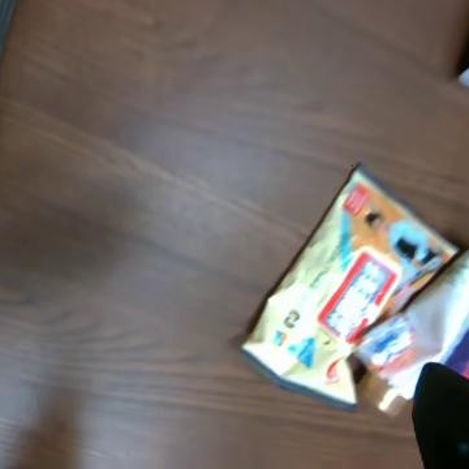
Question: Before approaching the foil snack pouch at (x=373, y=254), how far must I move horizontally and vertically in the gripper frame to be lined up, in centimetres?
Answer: 18.3 centimetres to the right, 13.0 centimetres down

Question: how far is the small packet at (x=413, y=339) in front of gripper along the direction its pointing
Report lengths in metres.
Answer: 0.248 metres

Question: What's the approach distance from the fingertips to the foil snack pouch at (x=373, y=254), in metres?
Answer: 0.299 metres

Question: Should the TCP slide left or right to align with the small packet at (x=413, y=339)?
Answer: right

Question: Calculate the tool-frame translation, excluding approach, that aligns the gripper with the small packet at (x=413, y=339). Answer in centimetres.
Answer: 21.5 centimetres to the right, 19.4 centimetres down

